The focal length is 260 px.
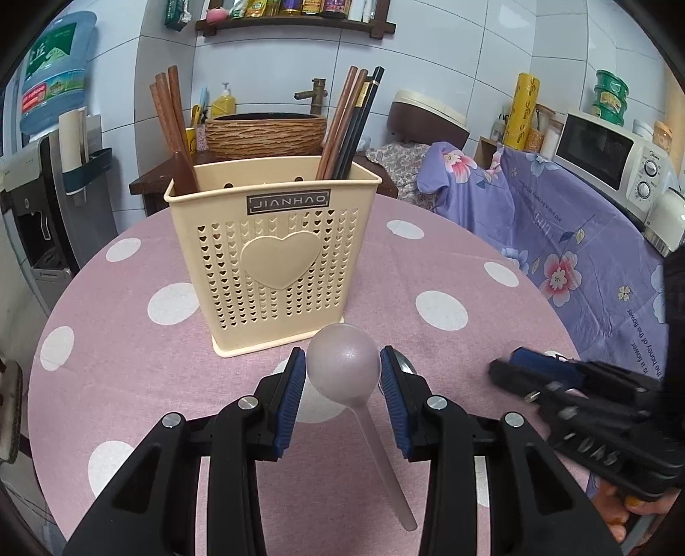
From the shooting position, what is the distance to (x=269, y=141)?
575 millimetres

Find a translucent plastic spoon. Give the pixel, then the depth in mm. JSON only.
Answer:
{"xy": [342, 377], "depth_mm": 112}

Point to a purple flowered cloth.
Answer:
(577, 239)

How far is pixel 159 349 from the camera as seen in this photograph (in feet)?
0.68

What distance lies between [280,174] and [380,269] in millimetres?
199

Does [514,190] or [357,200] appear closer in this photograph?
[357,200]

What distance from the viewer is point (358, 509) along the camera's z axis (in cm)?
13.5

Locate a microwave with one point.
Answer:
(600, 158)

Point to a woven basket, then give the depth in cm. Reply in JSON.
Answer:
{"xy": [266, 137], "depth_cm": 56.2}

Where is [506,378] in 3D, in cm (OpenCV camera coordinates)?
(9.3, 5.2, 12.2)

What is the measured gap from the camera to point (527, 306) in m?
0.34

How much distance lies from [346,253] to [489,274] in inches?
11.96

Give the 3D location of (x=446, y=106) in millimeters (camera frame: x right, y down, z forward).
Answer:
(365, -640, 717)

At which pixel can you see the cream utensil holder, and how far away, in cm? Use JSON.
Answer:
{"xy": [274, 256], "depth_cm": 17.1}

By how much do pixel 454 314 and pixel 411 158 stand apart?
25.59 inches

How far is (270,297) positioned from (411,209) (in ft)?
1.43

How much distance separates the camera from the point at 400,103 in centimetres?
72.4

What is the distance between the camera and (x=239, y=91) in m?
0.77

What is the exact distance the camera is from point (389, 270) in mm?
354

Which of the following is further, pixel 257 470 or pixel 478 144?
pixel 478 144

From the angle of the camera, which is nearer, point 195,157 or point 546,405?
point 546,405

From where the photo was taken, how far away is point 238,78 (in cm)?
72.5
